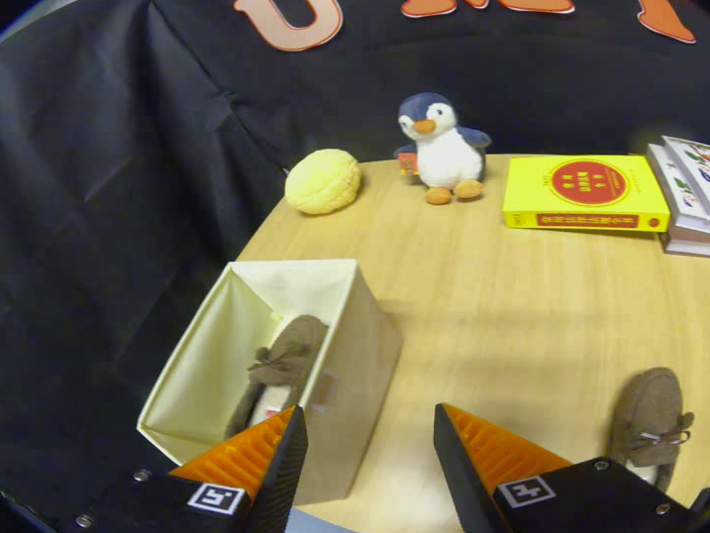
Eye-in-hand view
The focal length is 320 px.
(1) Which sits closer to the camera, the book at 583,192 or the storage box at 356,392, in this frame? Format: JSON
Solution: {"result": "storage box"}
